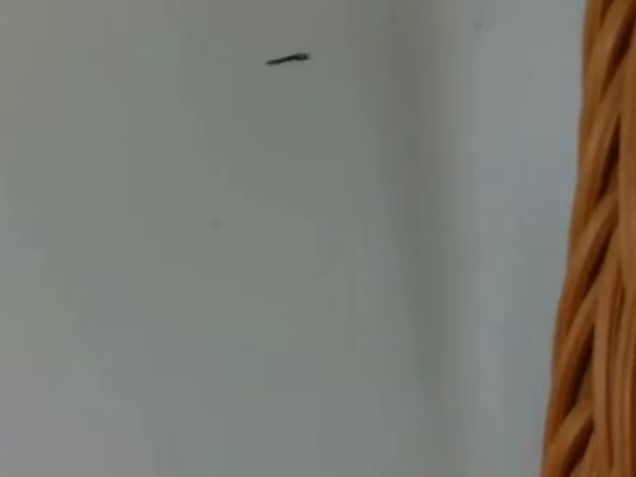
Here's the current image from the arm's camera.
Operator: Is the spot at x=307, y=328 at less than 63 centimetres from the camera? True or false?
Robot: True
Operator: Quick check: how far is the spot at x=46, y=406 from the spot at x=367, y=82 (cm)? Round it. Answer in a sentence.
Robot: From the spot at x=46, y=406 to the spot at x=367, y=82 it is 15 centimetres.
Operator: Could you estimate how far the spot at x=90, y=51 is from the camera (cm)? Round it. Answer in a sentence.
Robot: From the viewpoint of this photo, the spot at x=90, y=51 is 31 centimetres away.
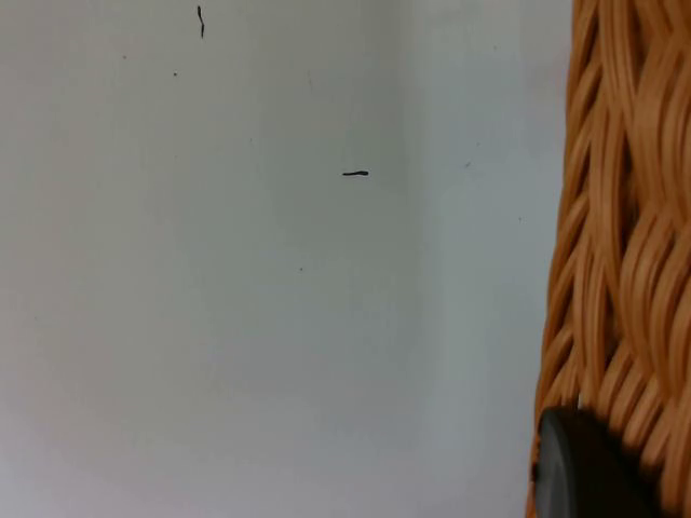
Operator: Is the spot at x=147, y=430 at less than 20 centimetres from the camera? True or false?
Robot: False
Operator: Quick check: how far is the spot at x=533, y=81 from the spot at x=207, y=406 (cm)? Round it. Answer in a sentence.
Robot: From the spot at x=533, y=81 to the spot at x=207, y=406 it is 26 centimetres.
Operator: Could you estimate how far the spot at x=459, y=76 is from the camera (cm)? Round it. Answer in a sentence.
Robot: From the viewpoint of this photo, the spot at x=459, y=76 is 36 centimetres away.
